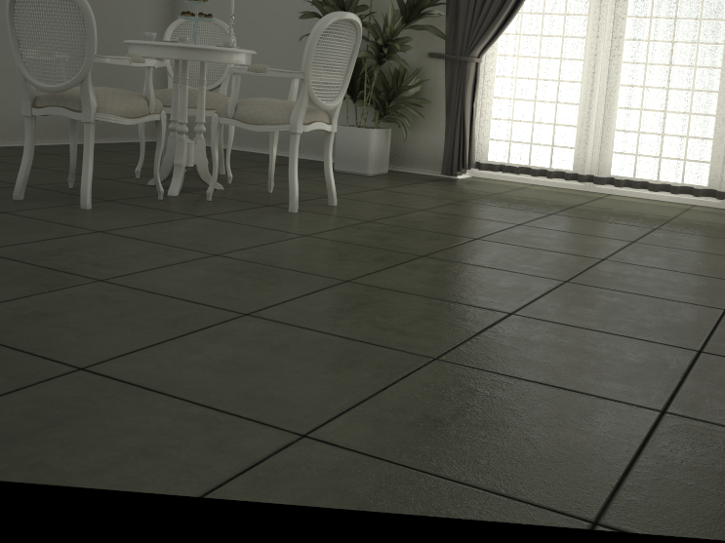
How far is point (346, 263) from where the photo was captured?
133 inches

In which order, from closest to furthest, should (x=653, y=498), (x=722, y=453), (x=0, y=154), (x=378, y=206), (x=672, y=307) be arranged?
(x=653, y=498), (x=722, y=453), (x=672, y=307), (x=378, y=206), (x=0, y=154)

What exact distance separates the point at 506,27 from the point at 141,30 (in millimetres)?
3393

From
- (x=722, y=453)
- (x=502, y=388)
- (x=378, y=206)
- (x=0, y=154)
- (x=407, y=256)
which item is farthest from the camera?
(x=0, y=154)

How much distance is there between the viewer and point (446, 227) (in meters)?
4.37

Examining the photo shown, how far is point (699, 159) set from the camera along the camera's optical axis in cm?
573

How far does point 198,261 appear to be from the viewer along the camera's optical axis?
3.22 metres

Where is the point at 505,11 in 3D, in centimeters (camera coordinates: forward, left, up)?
(603, -103, 188)

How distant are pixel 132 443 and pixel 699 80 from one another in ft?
16.8

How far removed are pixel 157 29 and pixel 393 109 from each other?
258 cm

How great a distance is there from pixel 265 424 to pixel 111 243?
1.86m

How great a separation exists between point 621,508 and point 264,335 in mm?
1137

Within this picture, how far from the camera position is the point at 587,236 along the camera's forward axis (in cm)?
442

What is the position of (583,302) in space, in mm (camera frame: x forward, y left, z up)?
(3006, -770, -109)

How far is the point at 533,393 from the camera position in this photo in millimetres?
2087

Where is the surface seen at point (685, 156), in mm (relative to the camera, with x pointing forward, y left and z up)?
(5820, -2236, 789)

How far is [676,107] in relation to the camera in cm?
582

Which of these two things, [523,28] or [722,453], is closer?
[722,453]

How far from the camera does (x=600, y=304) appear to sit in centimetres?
300

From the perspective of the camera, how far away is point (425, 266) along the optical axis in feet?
11.2

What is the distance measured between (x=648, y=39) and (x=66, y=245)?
14.0 feet

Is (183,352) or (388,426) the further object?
(183,352)

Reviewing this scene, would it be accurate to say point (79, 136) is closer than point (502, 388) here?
No
